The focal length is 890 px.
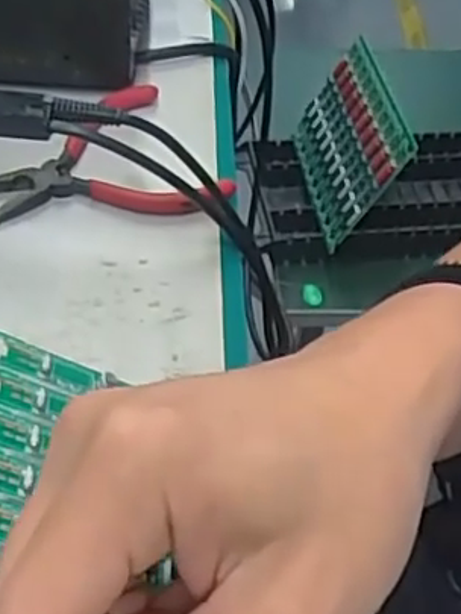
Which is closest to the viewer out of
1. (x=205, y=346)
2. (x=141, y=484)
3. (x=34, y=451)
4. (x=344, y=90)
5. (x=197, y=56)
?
(x=141, y=484)

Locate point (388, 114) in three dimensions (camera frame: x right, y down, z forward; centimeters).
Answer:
(12.6, -15.4, 71.9)

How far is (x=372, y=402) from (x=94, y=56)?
0.291 metres

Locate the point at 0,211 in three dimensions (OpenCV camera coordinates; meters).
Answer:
(-0.107, -0.044, 0.403)

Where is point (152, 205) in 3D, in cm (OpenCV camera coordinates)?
(-3.7, -4.7, 41.1)

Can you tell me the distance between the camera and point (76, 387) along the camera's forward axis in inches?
12.24

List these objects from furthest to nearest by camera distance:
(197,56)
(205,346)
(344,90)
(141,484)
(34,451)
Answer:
(344,90), (197,56), (205,346), (34,451), (141,484)

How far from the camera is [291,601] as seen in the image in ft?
0.641

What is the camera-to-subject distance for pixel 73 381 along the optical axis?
0.312 m

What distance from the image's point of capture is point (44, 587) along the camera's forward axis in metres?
0.182

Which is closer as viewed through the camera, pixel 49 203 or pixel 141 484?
pixel 141 484

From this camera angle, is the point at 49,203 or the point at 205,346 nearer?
the point at 205,346

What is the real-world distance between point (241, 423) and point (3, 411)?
0.378 ft

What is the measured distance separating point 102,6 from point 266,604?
324 millimetres

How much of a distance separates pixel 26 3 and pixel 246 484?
31.5 cm

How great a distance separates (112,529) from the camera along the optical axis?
0.610 ft

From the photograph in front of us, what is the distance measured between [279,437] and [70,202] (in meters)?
0.241

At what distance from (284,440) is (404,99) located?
0.888 meters

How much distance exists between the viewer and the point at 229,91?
1.733 feet

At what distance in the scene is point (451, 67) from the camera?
1007 millimetres

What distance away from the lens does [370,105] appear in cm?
74.0

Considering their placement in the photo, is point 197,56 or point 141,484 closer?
point 141,484

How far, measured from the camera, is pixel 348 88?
0.769 metres
